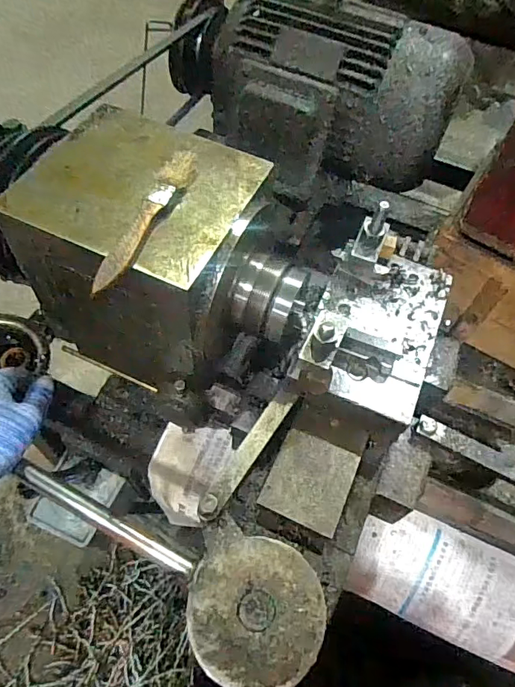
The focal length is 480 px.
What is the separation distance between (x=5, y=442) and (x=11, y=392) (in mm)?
47

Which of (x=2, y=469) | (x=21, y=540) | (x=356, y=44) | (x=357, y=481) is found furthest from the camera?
(x=21, y=540)

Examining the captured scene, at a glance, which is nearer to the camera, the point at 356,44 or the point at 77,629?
the point at 356,44

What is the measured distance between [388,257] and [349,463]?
208mm

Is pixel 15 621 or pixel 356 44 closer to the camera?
pixel 356 44

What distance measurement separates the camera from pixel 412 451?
1.477 feet

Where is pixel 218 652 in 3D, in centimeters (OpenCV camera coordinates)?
(-2.7, 21.7, 33.6)

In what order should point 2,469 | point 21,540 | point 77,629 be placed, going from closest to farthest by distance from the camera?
point 2,469 < point 77,629 < point 21,540

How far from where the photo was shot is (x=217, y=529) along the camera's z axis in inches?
15.00

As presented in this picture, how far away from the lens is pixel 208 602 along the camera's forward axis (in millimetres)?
352

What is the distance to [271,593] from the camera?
1.168ft

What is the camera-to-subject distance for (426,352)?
0.441 metres

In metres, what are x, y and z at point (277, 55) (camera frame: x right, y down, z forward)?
(0.024, -0.342, 0.576)

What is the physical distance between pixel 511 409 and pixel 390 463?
0.512 ft

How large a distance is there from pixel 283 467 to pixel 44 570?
1.020m

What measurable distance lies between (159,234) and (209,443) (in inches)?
11.22

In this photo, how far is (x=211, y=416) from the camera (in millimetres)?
492

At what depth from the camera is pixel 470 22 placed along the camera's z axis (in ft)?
3.300

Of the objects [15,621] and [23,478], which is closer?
[23,478]

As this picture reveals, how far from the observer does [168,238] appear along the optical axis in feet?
1.188

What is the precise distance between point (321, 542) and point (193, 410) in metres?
0.174

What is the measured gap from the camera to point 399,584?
1.680 ft

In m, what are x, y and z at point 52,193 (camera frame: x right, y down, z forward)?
(-0.160, -0.118, 0.378)
